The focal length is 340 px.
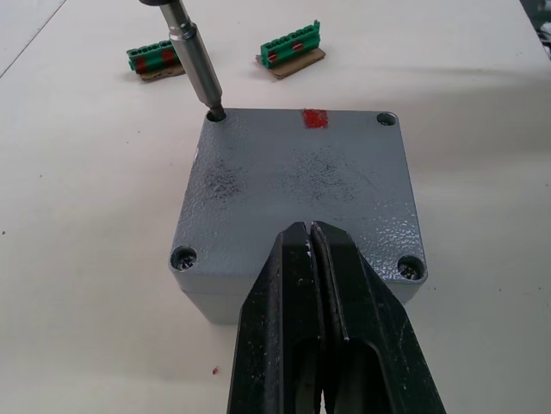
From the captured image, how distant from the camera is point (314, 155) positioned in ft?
0.37

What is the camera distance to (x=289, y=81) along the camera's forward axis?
21.4cm

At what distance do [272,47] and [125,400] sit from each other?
0.20m

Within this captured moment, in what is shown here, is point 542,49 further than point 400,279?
Yes

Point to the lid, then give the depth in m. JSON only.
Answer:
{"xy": [297, 178], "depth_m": 0.107}

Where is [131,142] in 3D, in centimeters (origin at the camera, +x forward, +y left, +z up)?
(18.4, 7.8, 3.4)

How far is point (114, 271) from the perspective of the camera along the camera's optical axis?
5.57 inches

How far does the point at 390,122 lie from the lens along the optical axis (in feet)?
0.41

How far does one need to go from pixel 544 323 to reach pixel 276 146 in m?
0.12

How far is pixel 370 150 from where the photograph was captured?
11.4 centimetres

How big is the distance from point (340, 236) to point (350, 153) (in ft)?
0.12

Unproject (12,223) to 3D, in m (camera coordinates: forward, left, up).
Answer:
(0.157, 0.122, -0.008)

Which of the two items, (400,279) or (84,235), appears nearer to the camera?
(400,279)

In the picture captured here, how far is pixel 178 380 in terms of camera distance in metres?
0.12

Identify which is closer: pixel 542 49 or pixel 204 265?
pixel 204 265

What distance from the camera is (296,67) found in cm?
21.7

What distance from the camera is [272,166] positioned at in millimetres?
110

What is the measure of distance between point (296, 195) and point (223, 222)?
0.077 ft
